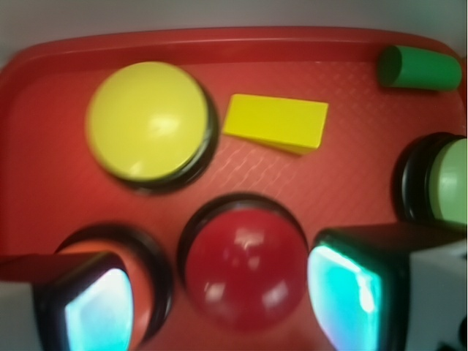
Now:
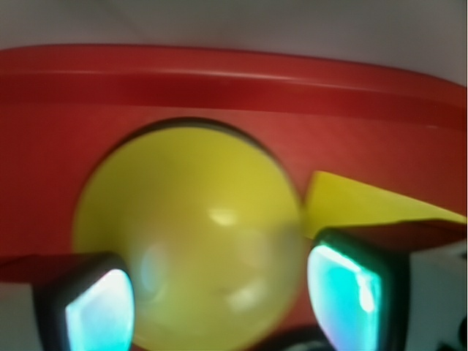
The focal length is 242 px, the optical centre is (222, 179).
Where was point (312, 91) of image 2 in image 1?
[216, 46]
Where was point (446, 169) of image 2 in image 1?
[333, 88]
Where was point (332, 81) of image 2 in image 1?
[226, 38]
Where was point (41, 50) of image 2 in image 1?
[63, 44]
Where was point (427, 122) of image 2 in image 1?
[310, 57]
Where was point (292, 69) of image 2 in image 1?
[200, 35]
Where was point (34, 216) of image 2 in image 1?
[62, 139]
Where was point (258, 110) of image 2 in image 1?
[189, 65]
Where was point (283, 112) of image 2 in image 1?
[205, 64]
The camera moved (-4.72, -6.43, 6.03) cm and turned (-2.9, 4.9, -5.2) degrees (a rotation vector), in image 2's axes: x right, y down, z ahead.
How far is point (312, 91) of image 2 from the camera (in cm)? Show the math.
In image 1: (216, 46)
Lens distortion: small
Without the rotation = (216, 46) rotated by (2.9, -4.9, 5.2) degrees = (208, 28)
Parallax in x = 208 − 312 = -104 px
Pixels from centre = 208 − 222 = -14 px
Depth = (focal length × move right − pixels from centre × move ahead) ÷ parallax = (242 × (-4.72) − (-14) × 6.03) ÷ (-104) = (-1142.24 − (-84.42)) ÷ (-104) = -1057.82 ÷ (-104) = 10.2 cm
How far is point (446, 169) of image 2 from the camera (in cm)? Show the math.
In image 1: (333, 88)
Lens distortion: too large to triangulate
Depth ≈ 11.9 cm
